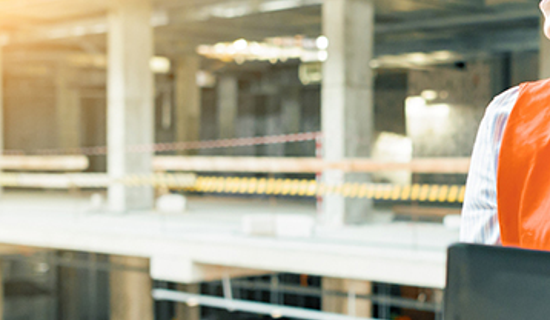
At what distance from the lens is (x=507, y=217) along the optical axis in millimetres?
1251

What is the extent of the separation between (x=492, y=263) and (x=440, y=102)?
21.7 meters

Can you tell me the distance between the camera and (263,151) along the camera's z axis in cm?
2822

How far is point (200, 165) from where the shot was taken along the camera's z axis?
1210 centimetres

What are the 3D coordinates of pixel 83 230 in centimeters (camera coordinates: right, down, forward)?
(-291, 107, 1286)

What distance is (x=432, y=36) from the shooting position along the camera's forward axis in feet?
60.0

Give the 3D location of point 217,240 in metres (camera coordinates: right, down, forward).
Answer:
(-0.74, 1.06, 10.72)

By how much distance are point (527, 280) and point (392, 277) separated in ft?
26.5

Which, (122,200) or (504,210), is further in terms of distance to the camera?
(122,200)

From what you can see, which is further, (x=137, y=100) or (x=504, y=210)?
(x=137, y=100)

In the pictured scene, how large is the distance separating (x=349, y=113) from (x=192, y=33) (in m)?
8.31

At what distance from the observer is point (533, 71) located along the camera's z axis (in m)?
19.8

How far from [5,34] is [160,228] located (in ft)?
35.3

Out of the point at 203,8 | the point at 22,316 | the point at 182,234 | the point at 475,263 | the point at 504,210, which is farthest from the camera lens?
the point at 22,316

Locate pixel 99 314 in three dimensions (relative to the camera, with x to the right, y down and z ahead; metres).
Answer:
(-5.58, 4.98, 26.88)

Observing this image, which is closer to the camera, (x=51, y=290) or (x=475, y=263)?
(x=475, y=263)

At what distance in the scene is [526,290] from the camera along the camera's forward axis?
0.84 metres

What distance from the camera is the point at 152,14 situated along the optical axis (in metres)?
16.9

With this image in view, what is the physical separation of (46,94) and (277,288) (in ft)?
72.9

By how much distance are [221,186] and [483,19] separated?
7.35 meters

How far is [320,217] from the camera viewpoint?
12.5 meters

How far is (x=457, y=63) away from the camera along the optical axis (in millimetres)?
21366

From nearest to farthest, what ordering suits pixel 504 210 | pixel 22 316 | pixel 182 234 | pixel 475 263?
pixel 475 263, pixel 504 210, pixel 182 234, pixel 22 316
